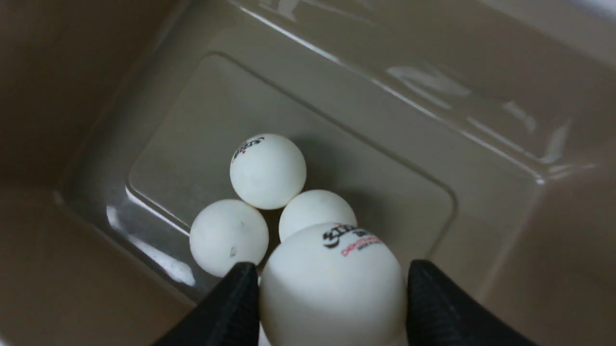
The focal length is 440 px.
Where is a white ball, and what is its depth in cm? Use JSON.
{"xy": [268, 164], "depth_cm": 20.6}
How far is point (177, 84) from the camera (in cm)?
27.0
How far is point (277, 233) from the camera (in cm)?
24.2
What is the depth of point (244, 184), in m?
0.211
